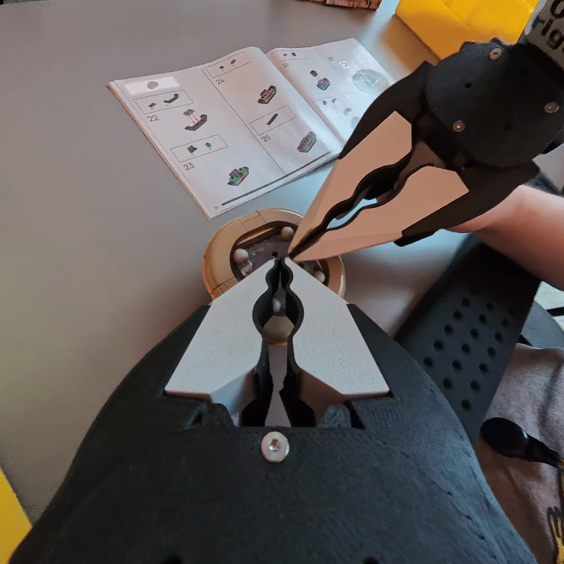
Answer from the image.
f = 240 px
> In this photo, does the open instruction booklet at (x=232, y=128) lie less than 0.2 metres from the point the shot was taken from? Write 1 for yes and 0 for no.
0
> Do you think the forearm at (x=518, y=232) or the round tan lego build at (x=219, y=259) is closer to the camera? Reply in plain English.
The round tan lego build, it seems.
> How much further from the lens than the spot at (x=315, y=386) is the spot at (x=456, y=0)? Round it. Reply in plain English.
About 0.32 metres.
> Distance of the spot at (x=329, y=236) from the lens? Round it. Reply in plain English.
0.14 metres from the camera.
> Depth of the spot at (x=83, y=42) from the viewer? Round it. Reply in plain English.
0.24 metres from the camera.
